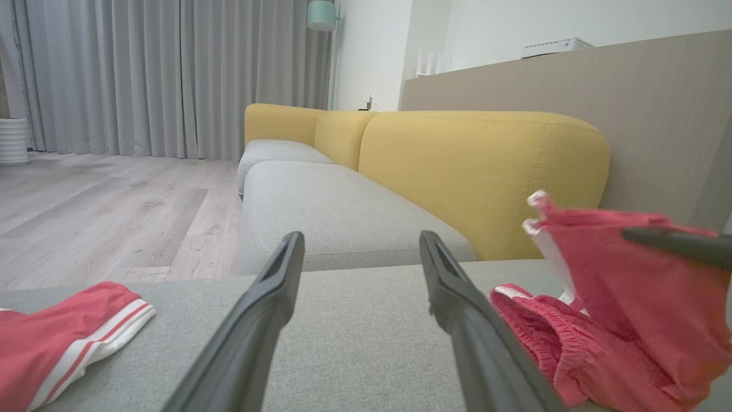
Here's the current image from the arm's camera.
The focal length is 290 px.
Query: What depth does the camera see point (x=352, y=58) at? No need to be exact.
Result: Around 2.80 m
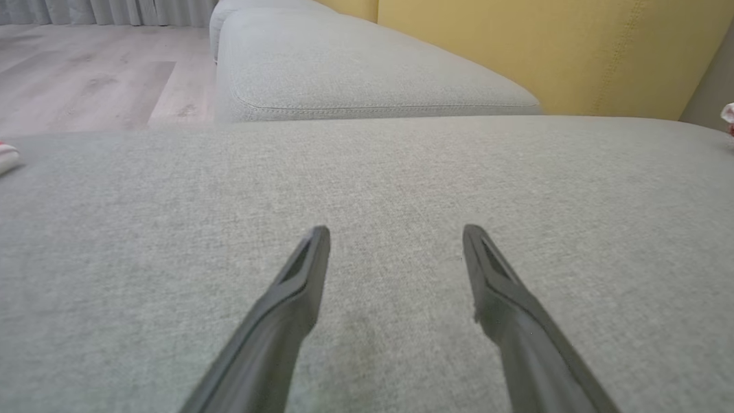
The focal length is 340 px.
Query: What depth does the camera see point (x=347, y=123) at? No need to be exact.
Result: Around 0.28 m
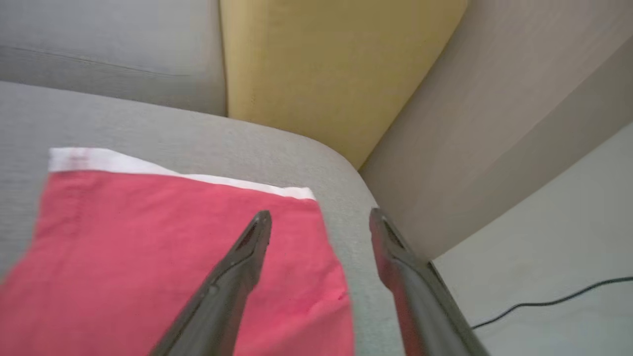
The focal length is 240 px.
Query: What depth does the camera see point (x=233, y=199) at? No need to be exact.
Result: Around 0.21 m
